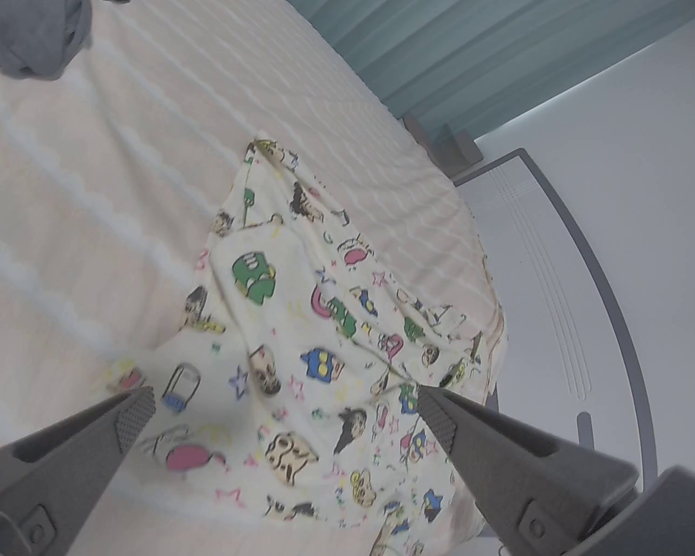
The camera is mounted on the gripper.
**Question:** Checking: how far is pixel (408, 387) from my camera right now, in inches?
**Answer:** 16 inches from the camera.

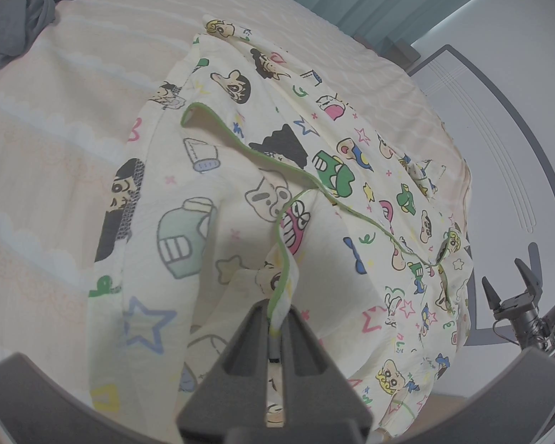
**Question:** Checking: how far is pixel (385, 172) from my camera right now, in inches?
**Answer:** 9 inches from the camera.

